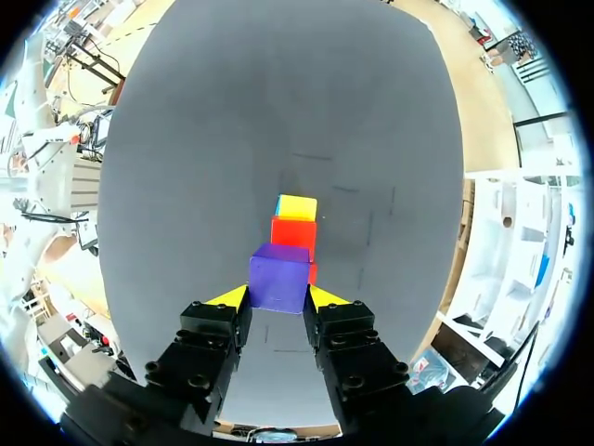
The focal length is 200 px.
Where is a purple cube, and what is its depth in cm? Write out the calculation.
Location: (279, 267)
Endpoints: (250, 274), (307, 281)
Size in the image = √((307 - 250)² + (281 - 274)²) = 57 px
Actual size ≈ 2.9 cm
Depth = focal length × actual size / size in the image = 200 × 2.9 / 57 = 10.2 cm
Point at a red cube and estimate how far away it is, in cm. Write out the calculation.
Location: (290, 231)
Endpoints: (271, 236), (315, 241)
Size in the image = √((315 - 271)² + (241 - 236)²) = 44 px
Actual size ≈ 3.1 cm
Depth = focal length × actual size / size in the image = 200 × 3.1 / 44 = 14.1 cm
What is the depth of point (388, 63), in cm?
23.0
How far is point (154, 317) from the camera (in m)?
0.257
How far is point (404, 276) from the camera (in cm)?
26.5
